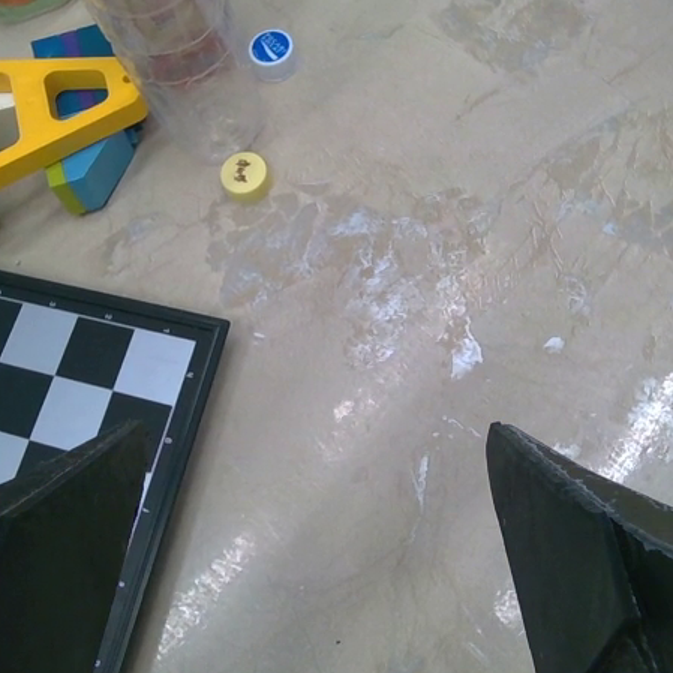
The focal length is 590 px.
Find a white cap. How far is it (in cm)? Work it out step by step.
Pixel: (272, 47)
Endpoints: (268, 31), (277, 81)
Size in pixels = √((277 − 268)² + (81 − 31)²) = 51 px
Real size ≈ 3.3 cm
Depth = focal length × real size ÷ size in pixels = 590 × 3.3 ÷ 51 = 38.2 cm
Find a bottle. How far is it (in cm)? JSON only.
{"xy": [165, 21], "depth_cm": 25.6}
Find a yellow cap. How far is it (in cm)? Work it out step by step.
Pixel: (245, 176)
Endpoints: (221, 176), (270, 176)
Size in pixels = 270 − 221 = 49 px
Real size ≈ 3.0 cm
Depth = focal length × real size ÷ size in pixels = 590 × 3.0 ÷ 49 = 36.1 cm
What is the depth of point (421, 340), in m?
0.32
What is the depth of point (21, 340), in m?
0.32
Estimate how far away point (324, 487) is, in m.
0.30
